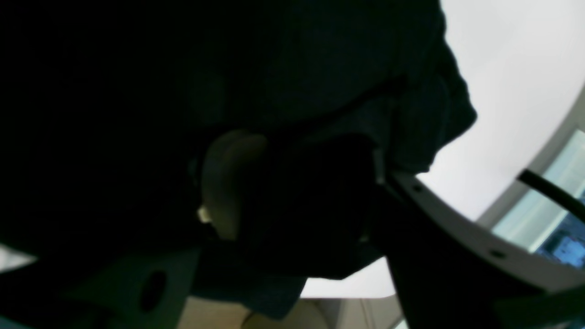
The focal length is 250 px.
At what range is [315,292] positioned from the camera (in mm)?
238
